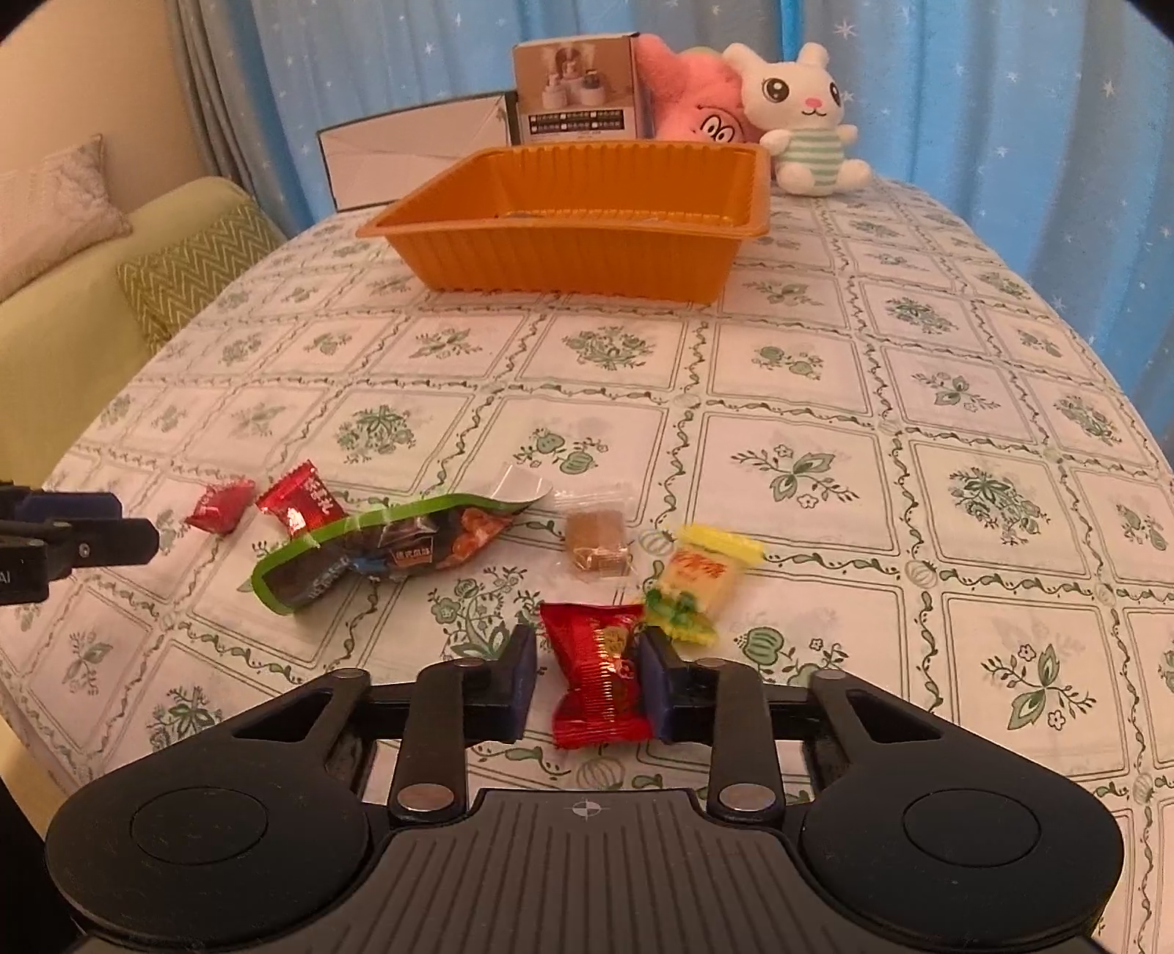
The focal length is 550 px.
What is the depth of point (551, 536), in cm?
21.2
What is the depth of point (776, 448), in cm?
23.2
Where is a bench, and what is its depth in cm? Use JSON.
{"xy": [954, 412], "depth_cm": 24.0}
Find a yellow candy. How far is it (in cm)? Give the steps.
Location: (698, 580)
Opposite edges: (666, 563), (728, 599)
Apparent span = √((728 - 666)² + (599 - 563)²) = 72 px
Actual span ≈ 2.5 cm
Depth = focal length · actual span / apparent span = 550 · 2.5 / 72 = 19.1 cm
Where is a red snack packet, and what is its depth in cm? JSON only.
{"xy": [602, 676], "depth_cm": 13.3}
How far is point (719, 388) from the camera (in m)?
0.265
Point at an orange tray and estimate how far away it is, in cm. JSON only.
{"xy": [588, 221], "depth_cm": 28.6}
